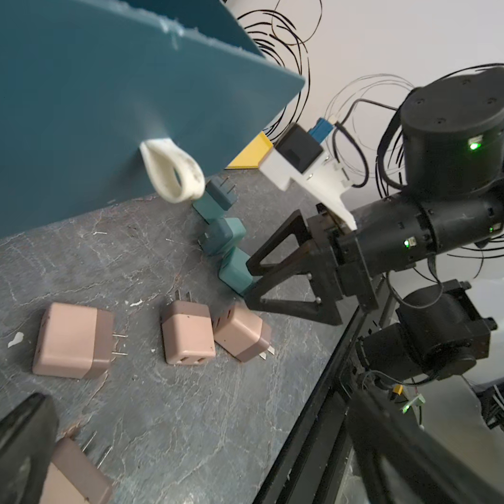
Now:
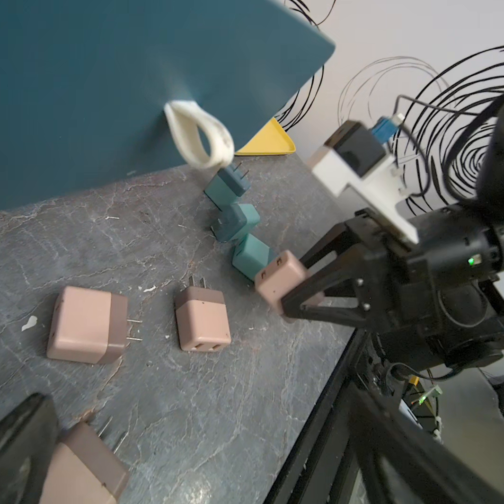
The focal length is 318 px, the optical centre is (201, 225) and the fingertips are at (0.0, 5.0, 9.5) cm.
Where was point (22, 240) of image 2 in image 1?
[9, 257]
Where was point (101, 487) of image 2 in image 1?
[84, 502]
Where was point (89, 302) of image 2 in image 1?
[75, 317]
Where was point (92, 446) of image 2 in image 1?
[76, 462]
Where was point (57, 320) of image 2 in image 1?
[43, 336]
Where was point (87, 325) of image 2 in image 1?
[73, 340]
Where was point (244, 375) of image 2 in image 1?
[229, 387]
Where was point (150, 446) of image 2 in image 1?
[134, 460]
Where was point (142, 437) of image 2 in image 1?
[127, 451]
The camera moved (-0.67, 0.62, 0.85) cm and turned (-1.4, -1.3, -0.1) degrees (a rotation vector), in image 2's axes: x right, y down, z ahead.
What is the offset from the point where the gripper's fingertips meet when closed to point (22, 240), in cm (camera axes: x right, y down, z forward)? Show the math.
Same point in image 1: (9, 257)
Lens distortion: small
With the camera's turn undone = (9, 257) rotated by (1.4, 1.3, 0.1) degrees = (19, 248)
Parallax in y = 248 - 240 = 8 px, too small to triangulate
Depth by eye ≈ 23.8 cm
Right of the camera = (x - centre x) × depth / focal length = (22 - 201) × 23.8 / 318 = -13.4 cm
Down from the camera = (y - centre y) × depth / focal length = (240 - 225) × 23.8 / 318 = 1.1 cm
Offset = (right, down, depth) - fingertips = (-13.4, 1.1, 23.8) - (0.0, 5.0, 9.5) = (-13.4, -3.9, 14.3) cm
Between the fingers? no
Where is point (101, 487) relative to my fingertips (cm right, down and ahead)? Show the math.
Same point in image 1: (84, 502)
Lens distortion: small
With the camera's turn undone = (84, 502) rotated by (1.4, 1.3, 0.1) degrees = (94, 486)
Parallax in x = 94 - 101 = -7 px, too small to triangulate
Depth by eye ≈ 16.3 cm
Right of the camera ≈ -5.1 cm
Down from the camera ≈ 12.6 cm
Offset = (right, down, depth) - fingertips = (-5.1, 12.6, 16.3) - (0.0, 5.0, 9.5) = (-5.1, 7.6, 6.8) cm
Between the fingers? no
